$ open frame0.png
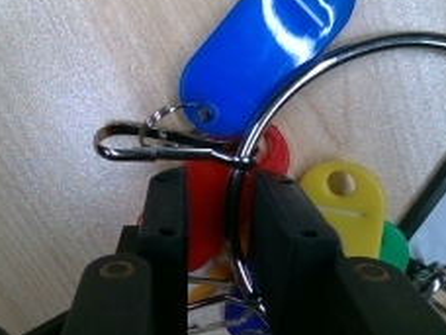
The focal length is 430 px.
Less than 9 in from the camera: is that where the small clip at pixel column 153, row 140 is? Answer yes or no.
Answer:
yes
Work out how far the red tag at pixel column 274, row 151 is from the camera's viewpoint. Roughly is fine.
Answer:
Estimated at 4 in.
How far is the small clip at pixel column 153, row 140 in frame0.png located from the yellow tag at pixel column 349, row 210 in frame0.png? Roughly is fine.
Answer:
Roughly 2 in.
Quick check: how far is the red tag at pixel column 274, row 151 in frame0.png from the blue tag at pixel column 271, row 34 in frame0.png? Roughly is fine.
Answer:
I'd say 1 in.
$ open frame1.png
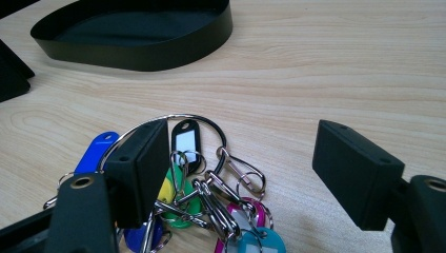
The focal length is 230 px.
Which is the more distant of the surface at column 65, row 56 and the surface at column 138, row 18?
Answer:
The surface at column 138, row 18 lies farther out.
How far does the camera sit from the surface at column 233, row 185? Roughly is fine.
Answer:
The surface at column 233, row 185 sits about 5 in away.
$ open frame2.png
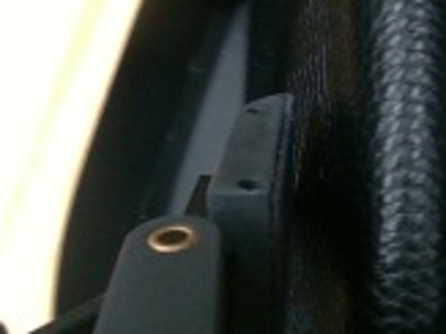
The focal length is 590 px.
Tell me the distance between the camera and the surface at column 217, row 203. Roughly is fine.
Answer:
Estimated at 3 in.
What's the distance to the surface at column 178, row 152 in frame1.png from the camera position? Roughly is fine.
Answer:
Approximately 6 in.
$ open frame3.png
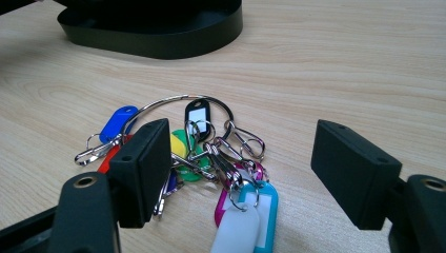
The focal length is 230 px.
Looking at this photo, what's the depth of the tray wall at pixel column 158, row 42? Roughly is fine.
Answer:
Depth: 10 in.
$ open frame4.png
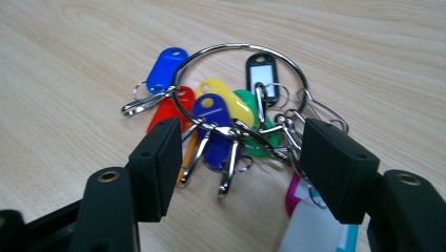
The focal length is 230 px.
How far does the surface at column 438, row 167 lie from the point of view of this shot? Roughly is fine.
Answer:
Roughly 5 in from the viewpoint.
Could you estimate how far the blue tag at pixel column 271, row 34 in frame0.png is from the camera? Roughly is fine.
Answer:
Close to 4 in.
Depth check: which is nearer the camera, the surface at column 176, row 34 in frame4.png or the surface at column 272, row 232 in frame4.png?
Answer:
The surface at column 272, row 232 in frame4.png, by the look of it.
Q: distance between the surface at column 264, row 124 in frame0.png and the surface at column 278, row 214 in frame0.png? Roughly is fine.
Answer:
1 in or so.
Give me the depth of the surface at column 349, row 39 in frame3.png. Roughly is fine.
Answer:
It's roughly 10 in from the lens.
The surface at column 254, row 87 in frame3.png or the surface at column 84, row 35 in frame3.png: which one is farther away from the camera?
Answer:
The farther one is the surface at column 84, row 35 in frame3.png.
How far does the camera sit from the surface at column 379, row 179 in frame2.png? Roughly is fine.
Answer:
Its depth is about 3 in.
